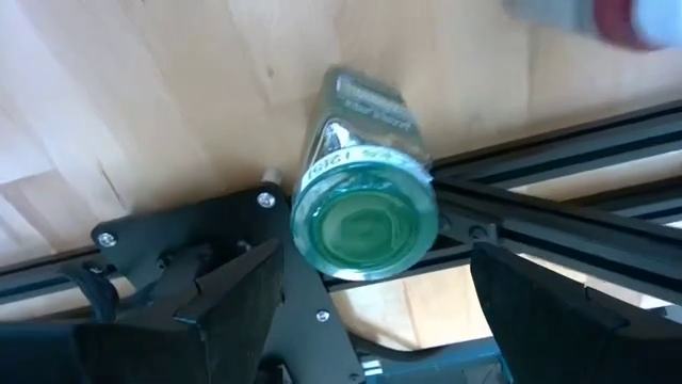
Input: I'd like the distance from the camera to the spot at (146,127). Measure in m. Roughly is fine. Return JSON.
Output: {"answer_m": 0.20}
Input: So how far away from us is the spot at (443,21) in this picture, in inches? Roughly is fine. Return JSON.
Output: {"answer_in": 7}
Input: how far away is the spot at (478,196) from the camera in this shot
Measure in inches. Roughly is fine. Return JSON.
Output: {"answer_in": 7}
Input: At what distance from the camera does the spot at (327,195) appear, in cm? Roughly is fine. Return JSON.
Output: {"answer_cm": 11}
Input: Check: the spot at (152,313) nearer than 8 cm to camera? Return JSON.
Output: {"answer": true}
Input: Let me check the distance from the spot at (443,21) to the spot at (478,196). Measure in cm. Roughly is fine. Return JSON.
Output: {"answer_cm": 9}
